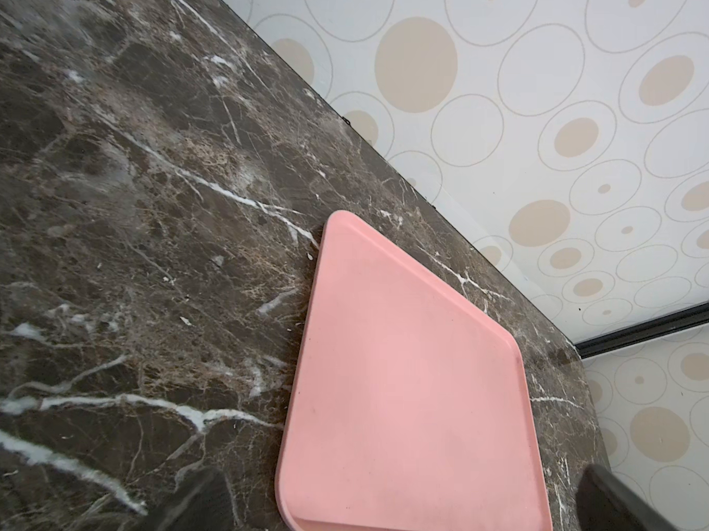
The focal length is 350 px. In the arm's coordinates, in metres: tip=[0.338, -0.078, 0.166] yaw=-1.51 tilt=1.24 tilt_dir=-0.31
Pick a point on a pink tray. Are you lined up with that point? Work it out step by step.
Pink tray: pixel (412, 387)
Going straight down, the gripper lands at: (174, 522)
Offset right in the image ≈ 0.182 m
Offset up in the image ≈ 0.113 m
Image right, in the arm's axes = (cos(yaw), sin(yaw)) = (cos(-1.51), sin(-1.51)) = (0.061, -0.998)
Image up, in the arm's axes = (-sin(yaw), cos(yaw)) = (0.998, 0.061)
Move = offset right * image right + offset up * image up = 0.182 * (0.061, -0.998) + 0.113 * (0.998, 0.061) = (0.124, -0.175) m
Goal = tip + move = (0.338, -0.078) + (0.124, -0.175) = (0.462, -0.253) m
Distance to move = sqrt(0.124^2 + (-0.175)^2) = 0.214 m
Lined up (within 0.02 m)? 0.214 >= 0.02, so no
